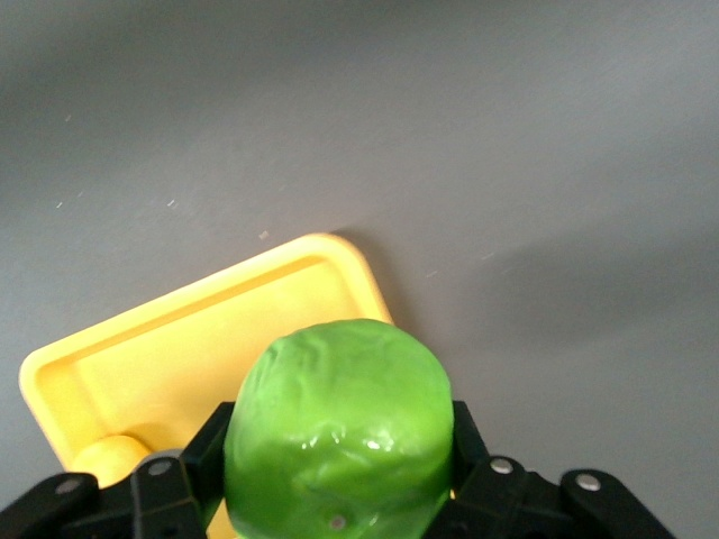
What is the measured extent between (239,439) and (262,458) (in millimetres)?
11

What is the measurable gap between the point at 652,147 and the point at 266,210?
0.884ft

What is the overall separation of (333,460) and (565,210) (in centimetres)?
25.8

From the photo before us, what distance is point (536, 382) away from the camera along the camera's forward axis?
0.329m

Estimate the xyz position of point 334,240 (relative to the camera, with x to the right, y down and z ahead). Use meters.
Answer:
(-0.019, -0.021, 0.302)

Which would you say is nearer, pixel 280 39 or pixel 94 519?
pixel 94 519

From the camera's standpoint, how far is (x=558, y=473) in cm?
34.2

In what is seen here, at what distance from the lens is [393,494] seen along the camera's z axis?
0.110m

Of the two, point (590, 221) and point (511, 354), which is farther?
point (511, 354)

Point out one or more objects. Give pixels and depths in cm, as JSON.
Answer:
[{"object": "apple", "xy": [336, 392], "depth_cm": 11.3}, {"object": "tray", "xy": [202, 336], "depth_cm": 36.4}]

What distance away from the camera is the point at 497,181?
301 mm

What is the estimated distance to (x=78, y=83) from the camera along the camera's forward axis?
0.333m

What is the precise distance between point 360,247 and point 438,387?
8.18 inches

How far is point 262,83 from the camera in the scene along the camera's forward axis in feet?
1.023

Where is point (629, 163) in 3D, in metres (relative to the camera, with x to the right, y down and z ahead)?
(0.178, -0.072, 0.286)

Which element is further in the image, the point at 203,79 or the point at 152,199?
the point at 152,199

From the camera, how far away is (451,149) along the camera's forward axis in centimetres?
30.2

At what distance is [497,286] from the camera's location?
31.8 cm
